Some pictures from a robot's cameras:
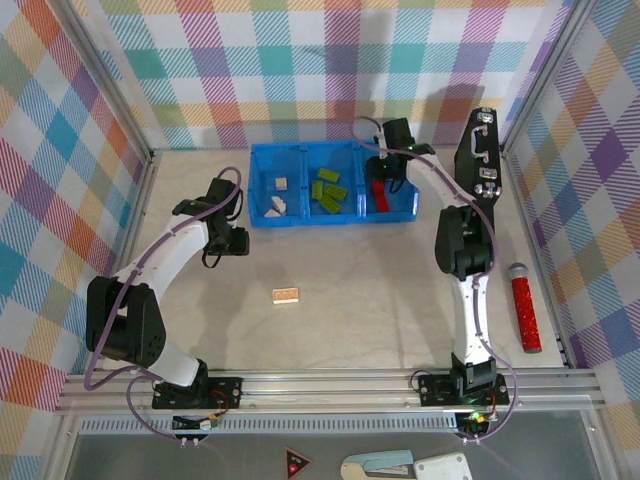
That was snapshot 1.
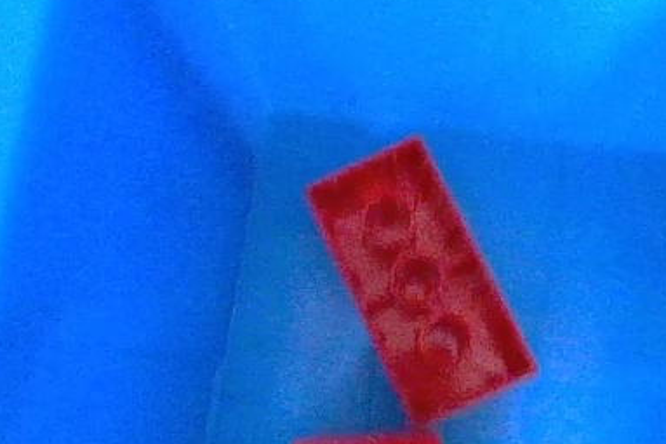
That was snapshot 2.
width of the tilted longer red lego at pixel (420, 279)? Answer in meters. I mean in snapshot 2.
approximately 0.033 meters
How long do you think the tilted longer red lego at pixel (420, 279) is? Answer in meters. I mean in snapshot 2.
approximately 0.065 meters
